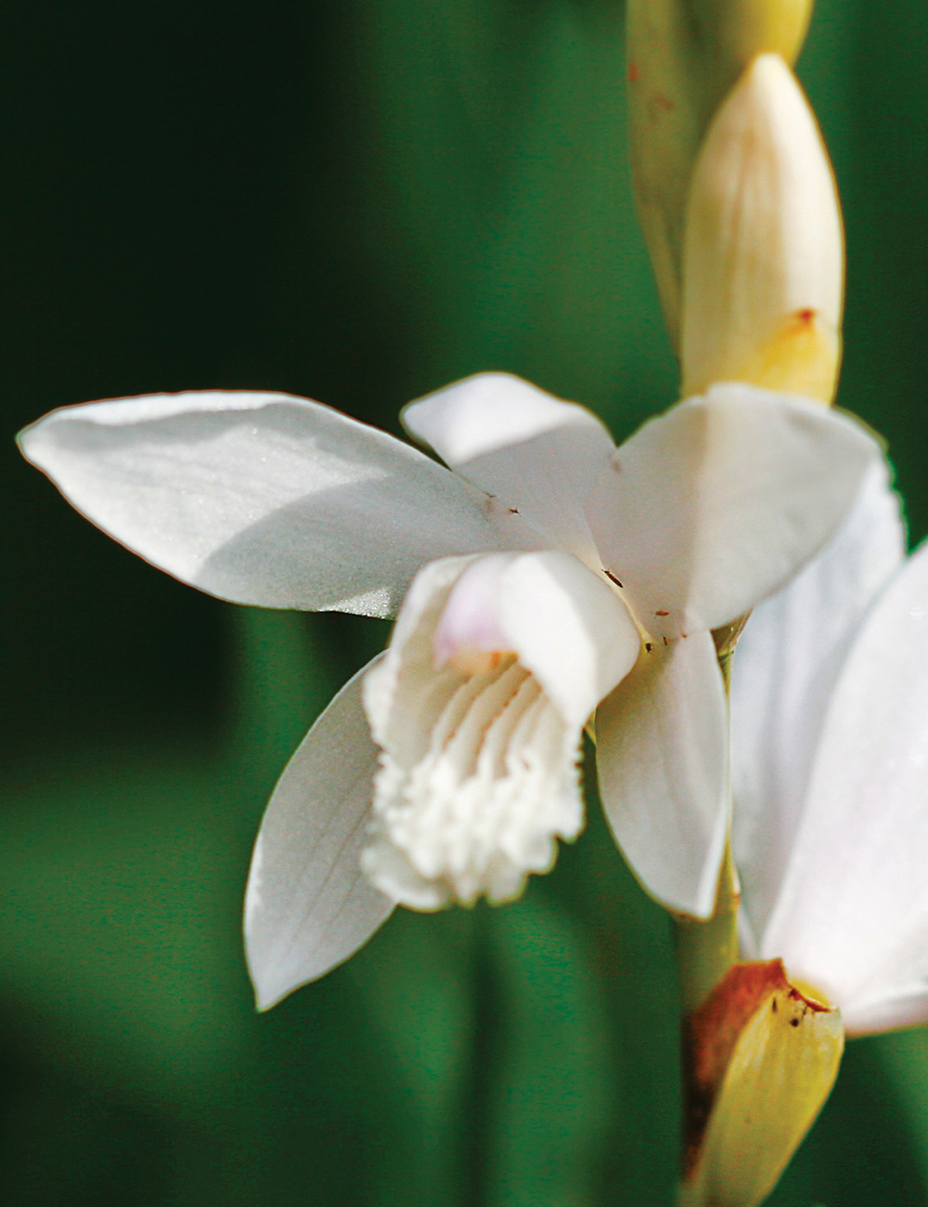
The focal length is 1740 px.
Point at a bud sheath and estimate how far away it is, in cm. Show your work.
Pixel: (764, 245)
Endpoints: (762, 385), (764, 55)
Apparent span = sqrt((764 - 762)^2 + (385 - 55)^2) = 330 px
Real span ≈ 1.7 cm
Distance = focal length * real span / apparent span = 1740 * 1.7 / 330 = 9.0 cm
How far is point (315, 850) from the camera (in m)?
0.108
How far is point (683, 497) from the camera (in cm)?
9.5
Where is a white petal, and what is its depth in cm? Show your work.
Pixel: (262, 496)
Endpoints: (23, 446), (505, 543)
Apparent span = sqrt((505 - 23)^2 + (543 - 446)^2) = 492 px
Real span ≈ 2.9 cm
Distance = focal length * real span / apparent span = 1740 * 2.9 / 492 = 10.3 cm
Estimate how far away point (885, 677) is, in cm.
11.6
